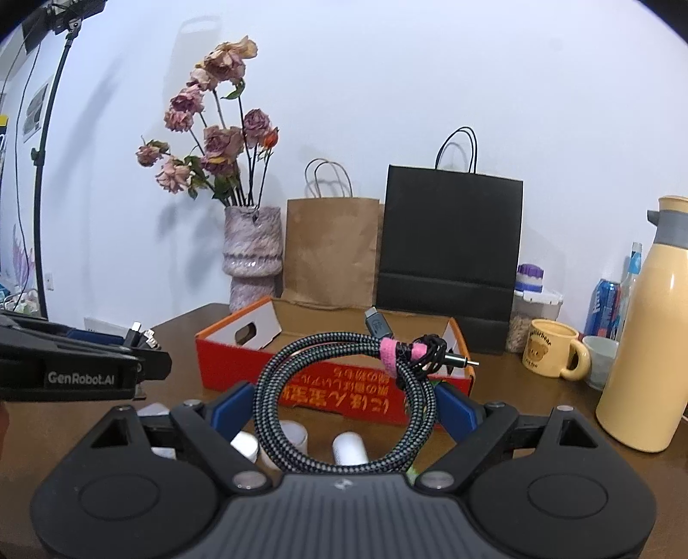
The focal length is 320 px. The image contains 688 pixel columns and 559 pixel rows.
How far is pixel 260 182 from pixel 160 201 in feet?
1.17

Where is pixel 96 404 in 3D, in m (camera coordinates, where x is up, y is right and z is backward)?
(-0.120, -0.317, -0.303)

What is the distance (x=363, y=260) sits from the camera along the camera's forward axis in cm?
63.0

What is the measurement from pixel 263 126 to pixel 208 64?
0.526ft

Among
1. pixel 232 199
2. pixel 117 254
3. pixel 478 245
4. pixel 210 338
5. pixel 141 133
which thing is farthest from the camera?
pixel 117 254

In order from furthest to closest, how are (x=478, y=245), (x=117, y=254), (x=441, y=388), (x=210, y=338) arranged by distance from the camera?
(x=117, y=254), (x=478, y=245), (x=210, y=338), (x=441, y=388)

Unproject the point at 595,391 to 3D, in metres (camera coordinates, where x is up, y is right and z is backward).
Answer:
(-0.135, 0.421, -0.403)

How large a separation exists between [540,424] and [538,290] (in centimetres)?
54.9

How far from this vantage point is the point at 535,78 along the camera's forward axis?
1.601 feet

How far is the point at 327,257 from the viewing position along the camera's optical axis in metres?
0.65

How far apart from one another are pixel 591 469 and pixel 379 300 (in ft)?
1.80

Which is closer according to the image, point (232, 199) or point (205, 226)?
point (232, 199)

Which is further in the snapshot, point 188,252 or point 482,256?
point 188,252

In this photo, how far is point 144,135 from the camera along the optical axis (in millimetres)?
750

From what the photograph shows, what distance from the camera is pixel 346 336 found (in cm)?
16.1

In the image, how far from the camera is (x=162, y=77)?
68.2 centimetres

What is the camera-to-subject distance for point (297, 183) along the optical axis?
2.267 ft

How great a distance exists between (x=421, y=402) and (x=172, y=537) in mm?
114

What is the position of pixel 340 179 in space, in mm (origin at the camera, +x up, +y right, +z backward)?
(290, -11, -667)

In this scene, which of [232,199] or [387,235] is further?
[232,199]

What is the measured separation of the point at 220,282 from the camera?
0.81 meters

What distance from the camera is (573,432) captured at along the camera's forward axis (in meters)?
0.07

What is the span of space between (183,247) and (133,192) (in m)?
0.30
